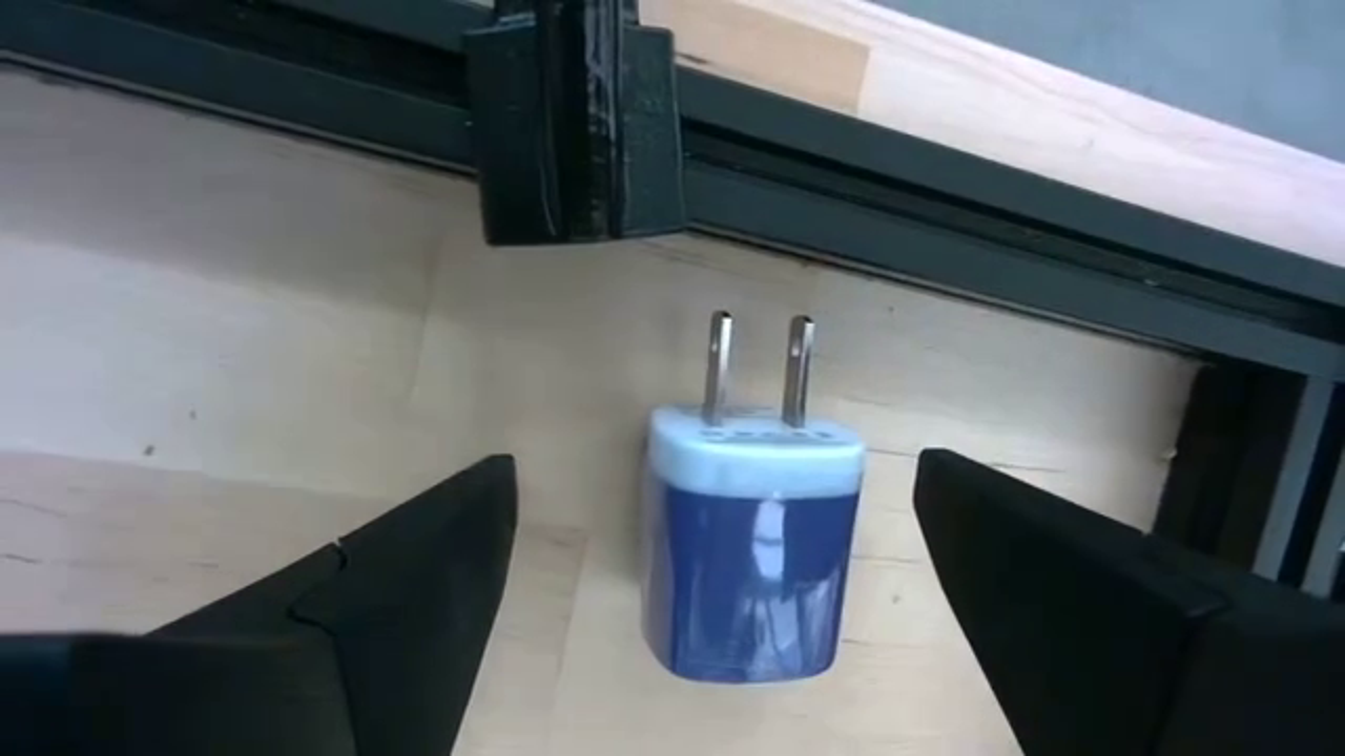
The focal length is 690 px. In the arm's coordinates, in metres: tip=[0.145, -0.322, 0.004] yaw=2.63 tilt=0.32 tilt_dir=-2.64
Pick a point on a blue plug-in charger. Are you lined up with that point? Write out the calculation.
Blue plug-in charger: pixel (753, 473)
Where the gripper would land: (735, 489)
Gap right in the image ≈ -0.003 m
Gap up in the image ≈ 0.007 m
Image right, in the arm's axes = (cos(yaw), sin(yaw)) = (cos(2.63), sin(2.63)) = (-0.872, 0.490)
Image up, in the arm's axes = (-sin(yaw), cos(yaw)) = (-0.490, -0.872)
Move = gap right × image right + gap up × image up = -0.003 × (-0.872, 0.490) + 0.007 × (-0.490, -0.872) = (-0.001, -0.008) m
Goal = tip + move = (0.145, -0.322) + (-0.001, -0.008) = (0.144, -0.330) m
Distance to move = √((-0.001)² + (-0.008)²) = 0.008 m
Lined up (within 0.02 m)? 0.008 < 0.02, so yes
